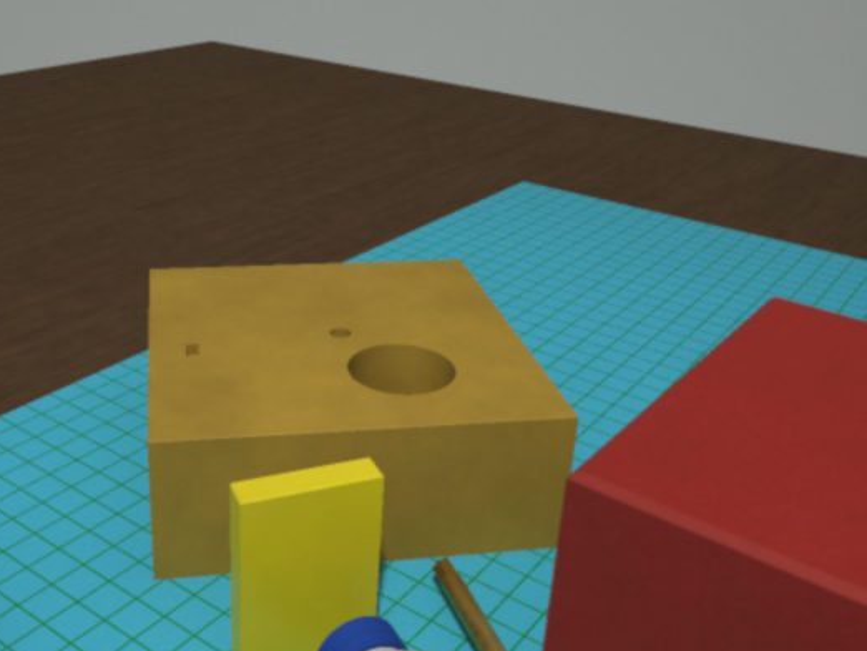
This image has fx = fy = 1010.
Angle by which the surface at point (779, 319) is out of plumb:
90 degrees
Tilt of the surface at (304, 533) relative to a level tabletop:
90 degrees
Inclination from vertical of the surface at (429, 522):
0 degrees
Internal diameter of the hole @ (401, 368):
5 centimetres
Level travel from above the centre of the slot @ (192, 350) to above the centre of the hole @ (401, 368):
10 centimetres
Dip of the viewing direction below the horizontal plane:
25 degrees
